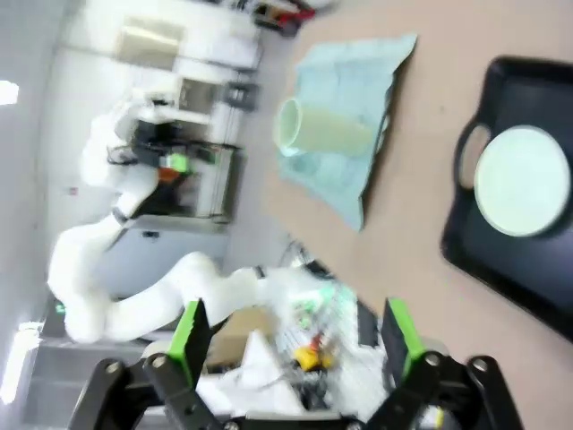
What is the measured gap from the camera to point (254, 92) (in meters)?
3.684

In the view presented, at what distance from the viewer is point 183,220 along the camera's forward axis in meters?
4.204

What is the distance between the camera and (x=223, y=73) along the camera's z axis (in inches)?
148.26

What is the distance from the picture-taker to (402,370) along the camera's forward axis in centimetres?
10.0

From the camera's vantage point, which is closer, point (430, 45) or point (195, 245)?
point (430, 45)

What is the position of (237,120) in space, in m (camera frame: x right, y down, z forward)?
(-0.687, -1.329, 4.048)

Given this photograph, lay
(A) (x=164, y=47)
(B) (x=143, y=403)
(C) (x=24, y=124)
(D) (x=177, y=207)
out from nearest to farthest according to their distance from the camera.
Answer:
(B) (x=143, y=403) < (C) (x=24, y=124) < (A) (x=164, y=47) < (D) (x=177, y=207)

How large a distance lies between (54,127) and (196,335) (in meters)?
4.562

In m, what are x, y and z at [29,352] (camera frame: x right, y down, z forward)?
(-3.016, 1.499, 2.643)

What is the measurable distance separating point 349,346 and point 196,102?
372.3 centimetres

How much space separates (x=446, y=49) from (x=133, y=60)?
4.032 m

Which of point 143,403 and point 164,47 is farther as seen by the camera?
point 164,47

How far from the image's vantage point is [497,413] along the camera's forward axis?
66mm

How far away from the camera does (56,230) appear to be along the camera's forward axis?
3.765m

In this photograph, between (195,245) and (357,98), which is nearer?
(357,98)

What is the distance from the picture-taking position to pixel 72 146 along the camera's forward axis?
3.483m

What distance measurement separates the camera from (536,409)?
9.98 inches

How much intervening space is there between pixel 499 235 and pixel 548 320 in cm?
12.6

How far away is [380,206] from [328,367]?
555 millimetres

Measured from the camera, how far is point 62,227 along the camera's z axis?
12.413 feet

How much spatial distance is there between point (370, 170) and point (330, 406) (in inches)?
27.15

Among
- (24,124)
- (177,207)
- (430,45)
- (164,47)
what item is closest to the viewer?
(430,45)

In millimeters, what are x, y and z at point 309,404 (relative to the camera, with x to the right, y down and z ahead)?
(60, 576, 917)
